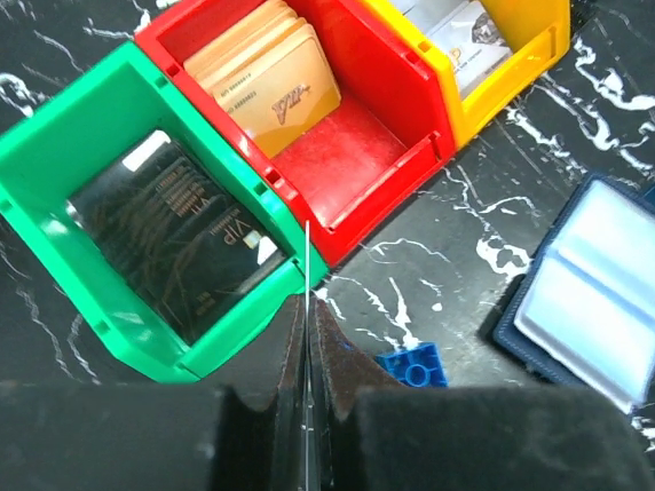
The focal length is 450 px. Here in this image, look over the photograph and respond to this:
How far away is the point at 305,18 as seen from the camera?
320mm

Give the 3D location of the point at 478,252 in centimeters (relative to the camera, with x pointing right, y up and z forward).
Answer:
(11.0, -0.5, 33.1)

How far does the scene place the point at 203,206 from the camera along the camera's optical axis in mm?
310

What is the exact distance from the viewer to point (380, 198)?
29.3 centimetres

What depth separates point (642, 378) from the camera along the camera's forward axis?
30.0 centimetres

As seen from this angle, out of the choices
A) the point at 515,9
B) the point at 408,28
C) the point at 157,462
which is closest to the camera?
the point at 157,462

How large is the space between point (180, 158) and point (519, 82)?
9.64 inches

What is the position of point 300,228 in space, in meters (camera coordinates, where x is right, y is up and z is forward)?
(-0.016, 0.010, 0.264)

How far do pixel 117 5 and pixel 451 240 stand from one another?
32.4 centimetres

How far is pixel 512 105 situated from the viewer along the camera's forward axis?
1.167 ft

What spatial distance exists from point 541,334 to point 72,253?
0.297 m

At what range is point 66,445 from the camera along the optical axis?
3.0 cm

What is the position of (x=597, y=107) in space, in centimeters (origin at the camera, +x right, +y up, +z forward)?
(21.3, 10.9, 35.9)

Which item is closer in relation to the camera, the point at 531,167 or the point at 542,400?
the point at 542,400

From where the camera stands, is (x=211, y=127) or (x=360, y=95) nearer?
(x=211, y=127)

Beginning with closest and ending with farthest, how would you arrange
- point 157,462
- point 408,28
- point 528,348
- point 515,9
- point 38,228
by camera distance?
point 157,462 < point 38,228 < point 408,28 < point 528,348 < point 515,9

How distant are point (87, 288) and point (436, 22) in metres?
0.303

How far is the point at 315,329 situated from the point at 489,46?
0.319 metres

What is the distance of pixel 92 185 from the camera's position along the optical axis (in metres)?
0.311

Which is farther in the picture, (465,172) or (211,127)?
(465,172)

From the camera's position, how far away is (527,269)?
0.330 meters

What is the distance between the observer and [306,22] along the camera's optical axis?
309 mm

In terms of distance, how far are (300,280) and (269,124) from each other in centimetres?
11.6
